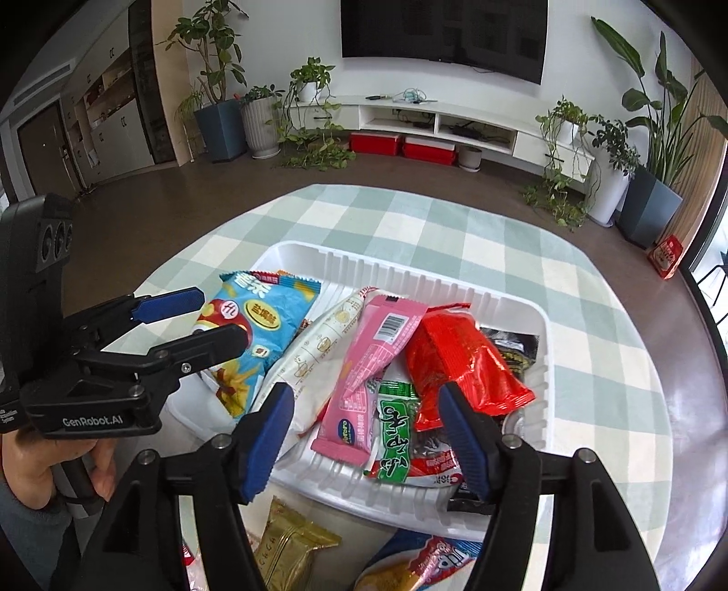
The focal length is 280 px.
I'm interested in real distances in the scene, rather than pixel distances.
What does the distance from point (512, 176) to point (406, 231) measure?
6.104ft

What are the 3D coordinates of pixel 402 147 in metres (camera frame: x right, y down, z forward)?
(0.272, -1.203, 1.726)

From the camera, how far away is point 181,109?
160.7 cm

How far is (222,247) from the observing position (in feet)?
1.047

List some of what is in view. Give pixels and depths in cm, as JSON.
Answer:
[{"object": "ribbed white tray", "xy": [519, 309], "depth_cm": 22.0}, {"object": "pink packet", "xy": [371, 363], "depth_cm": 16.7}]

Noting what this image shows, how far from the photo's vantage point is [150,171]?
2.189m

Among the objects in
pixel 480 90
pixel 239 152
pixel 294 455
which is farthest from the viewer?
pixel 239 152

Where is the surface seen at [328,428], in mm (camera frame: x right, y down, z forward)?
(-23, 70, 163)

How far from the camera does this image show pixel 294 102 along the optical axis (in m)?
1.502

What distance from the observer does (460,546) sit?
4.52 inches

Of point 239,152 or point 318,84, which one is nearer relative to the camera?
point 318,84

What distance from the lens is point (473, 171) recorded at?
1.612 metres

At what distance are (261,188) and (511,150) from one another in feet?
5.145

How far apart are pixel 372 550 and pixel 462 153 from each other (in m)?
1.987

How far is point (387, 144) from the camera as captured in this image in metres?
1.671

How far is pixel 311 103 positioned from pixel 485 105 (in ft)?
3.894

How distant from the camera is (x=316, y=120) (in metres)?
1.540
